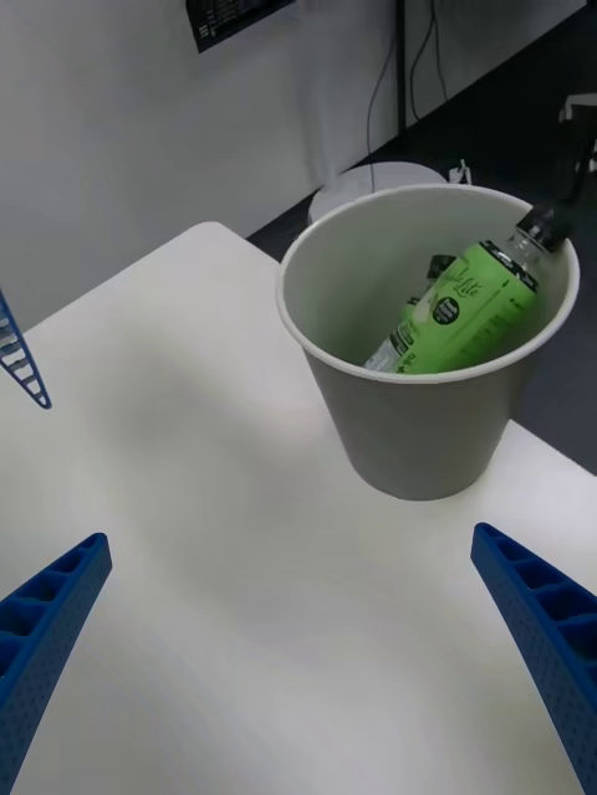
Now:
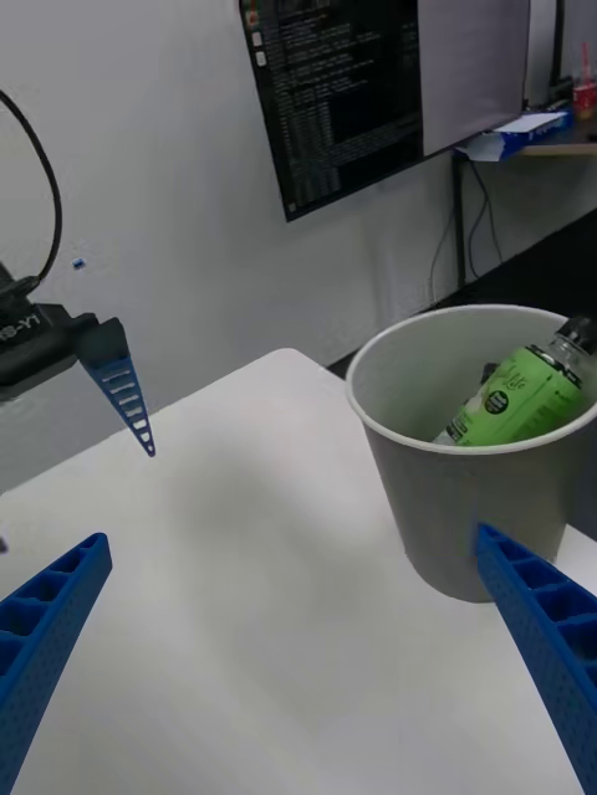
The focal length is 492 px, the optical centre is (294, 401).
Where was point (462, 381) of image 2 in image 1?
[405, 273]
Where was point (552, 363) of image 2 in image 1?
[509, 264]
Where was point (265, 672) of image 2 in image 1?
[212, 585]
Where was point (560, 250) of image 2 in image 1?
[507, 86]
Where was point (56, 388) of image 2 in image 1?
out of view
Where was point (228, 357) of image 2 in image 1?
[147, 225]
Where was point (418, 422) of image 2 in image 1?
[358, 321]
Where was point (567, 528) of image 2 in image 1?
[505, 420]
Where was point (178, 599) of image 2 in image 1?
[115, 517]
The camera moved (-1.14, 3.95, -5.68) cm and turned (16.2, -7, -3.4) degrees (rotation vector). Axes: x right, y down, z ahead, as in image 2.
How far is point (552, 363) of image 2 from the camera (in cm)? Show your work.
In image 1: (509, 264)
Lens distortion: small
With the camera's turn undone = (509, 264) rotated by (-16.2, 7, 3.4) degrees = (580, 418)
Disparity in y = 418 - 363 = 55 px
Pixels from centre = 418 - 401 = 17 px
Depth = (focal length * move down - pixels from centre * move ahead) / disparity = (492 * 3.95 - 17 * (-5.68)) / 55 = (1943.4 - (-96.56)) / 55 = 2039.96 / 55 = 37.1 cm
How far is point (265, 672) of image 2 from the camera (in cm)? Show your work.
In image 1: (212, 585)
Lens distortion: small
With the camera's turn undone = (212, 585) rotated by (-16.2, 7, 3.4) degrees = (248, 758)
Disparity in y = 758 - 672 = 86 px
Pixels from centre = 758 - 401 = 357 px
Depth = (focal length * move down - pixels from centre * move ahead) / disparity = (492 * 3.95 - 357 * (-5.68)) / 86 = (1943.4 - (-2027.76)) / 86 = 3971.16 / 86 = 46.2 cm
